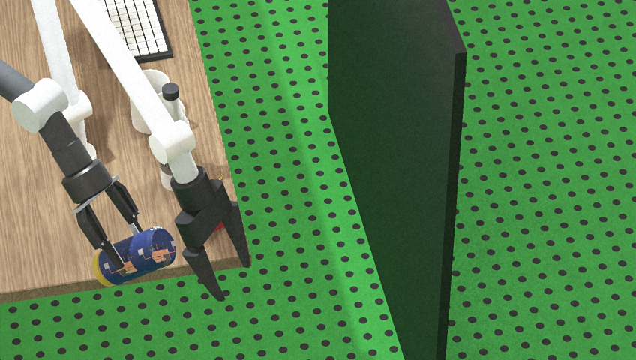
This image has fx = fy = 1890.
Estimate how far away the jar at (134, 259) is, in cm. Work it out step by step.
True size ≈ 6.1 cm
Endpoints: (126, 238), (141, 275)
Apparent size = √((141 − 126)² + (275 − 238)²) = 40 px
Distance from the camera = focal length × true size / apparent size = 1890 × 6.1 / 40 = 288.2 cm
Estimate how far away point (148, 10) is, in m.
3.852
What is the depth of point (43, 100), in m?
2.829
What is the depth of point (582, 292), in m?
4.171
